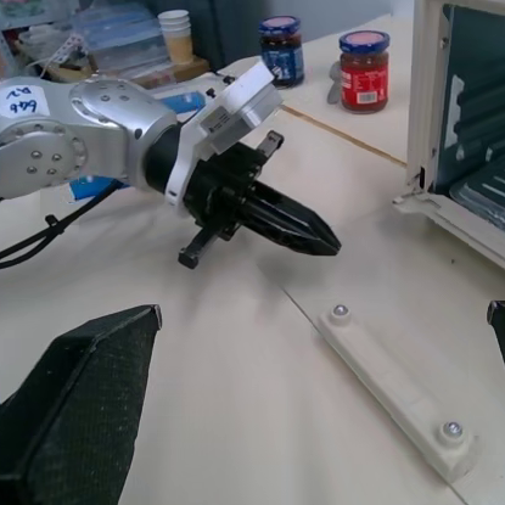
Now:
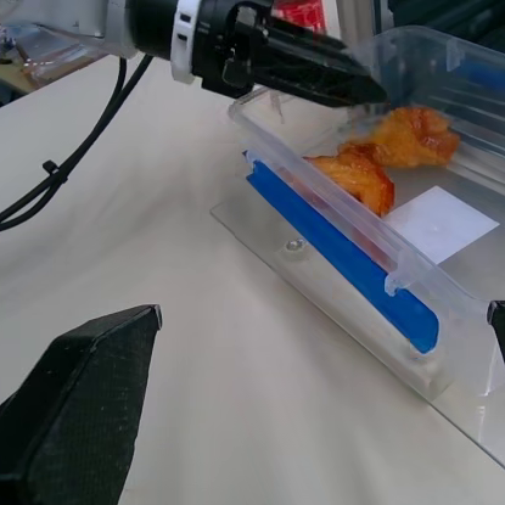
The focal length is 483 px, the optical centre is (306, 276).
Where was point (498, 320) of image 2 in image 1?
on the gripper
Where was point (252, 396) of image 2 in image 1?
[281, 449]
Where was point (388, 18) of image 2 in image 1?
[456, 112]
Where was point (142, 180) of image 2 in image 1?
hidden
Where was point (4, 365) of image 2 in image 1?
hidden
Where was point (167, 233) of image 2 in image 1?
[215, 271]
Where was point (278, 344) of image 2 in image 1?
[310, 402]
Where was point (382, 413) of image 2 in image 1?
[403, 489]
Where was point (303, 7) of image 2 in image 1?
[370, 74]
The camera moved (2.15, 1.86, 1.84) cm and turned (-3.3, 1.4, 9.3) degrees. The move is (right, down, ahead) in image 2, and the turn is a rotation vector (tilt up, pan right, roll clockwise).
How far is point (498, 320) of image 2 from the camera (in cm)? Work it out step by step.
Match in image 1: it moves with the camera, so can't triangulate
Depth by eye ≈ 9.8 cm
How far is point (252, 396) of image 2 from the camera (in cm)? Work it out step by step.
Match in image 1: (281, 449)
Lens distortion: small
Corrected for the turn = (281, 449) rotated by (3.3, -1.4, -9.3) degrees = (295, 421)
Shift in x = 295 - 252 = 43 px
Pixels from centre = 295 - 306 = -11 px
Depth = (focal length * move right - pixels from centre * move ahead) / shift = (483 * 2.15 - (-11) * 1.84) / 43 = (1038.45 - (-20.24)) / 43 = 1058.69 / 43 = 24.6 cm
